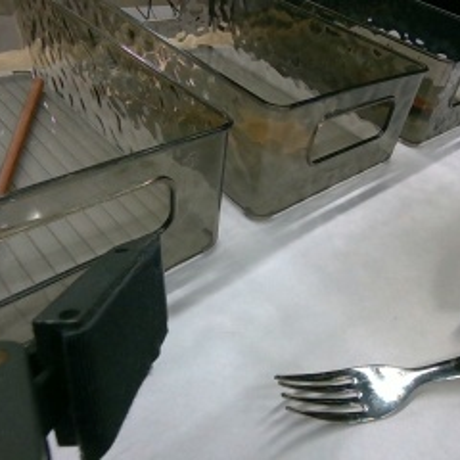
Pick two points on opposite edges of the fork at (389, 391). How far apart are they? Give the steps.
Actual size ≈ 2.2 cm
Edges: (386, 366), (392, 413)
Size in the image = √((392 − 386)² + (413 − 366)²) = 47 px
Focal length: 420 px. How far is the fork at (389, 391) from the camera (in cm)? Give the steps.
Depth = focal length × actual size ÷ size in the image = 420 × 2.2 ÷ 47 = 19.7 cm
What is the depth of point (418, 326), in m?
0.215
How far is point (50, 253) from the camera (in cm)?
20.7
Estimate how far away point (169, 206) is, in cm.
19.1
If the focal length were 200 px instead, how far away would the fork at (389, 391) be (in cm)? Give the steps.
Depth = focal length × actual size ÷ size in the image = 200 × 2.2 ÷ 47 = 9.4 cm
